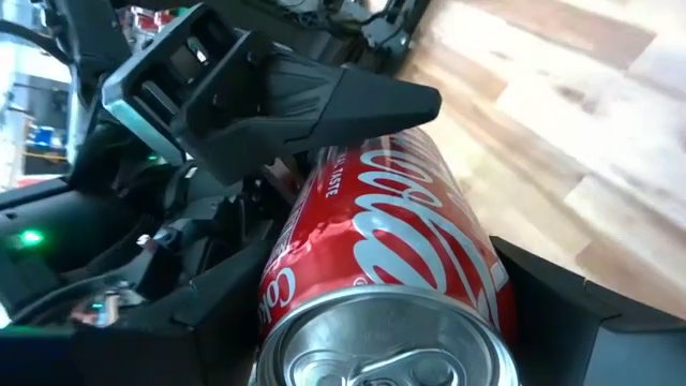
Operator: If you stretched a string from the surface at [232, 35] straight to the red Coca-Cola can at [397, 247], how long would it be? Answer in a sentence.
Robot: A straight line from the surface at [232, 35] to the red Coca-Cola can at [397, 247] would be 4.0in long.
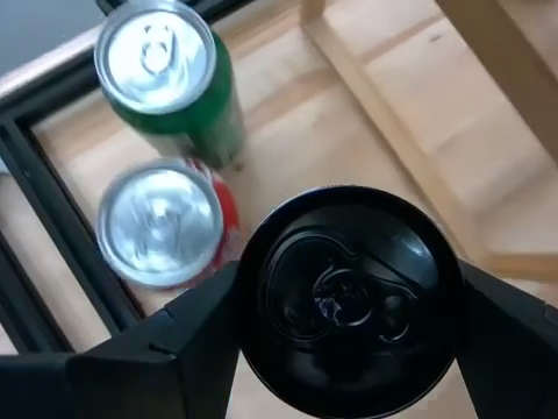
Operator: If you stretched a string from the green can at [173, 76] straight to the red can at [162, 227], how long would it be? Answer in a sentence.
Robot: A straight line from the green can at [173, 76] to the red can at [162, 227] would be 2.7in long.
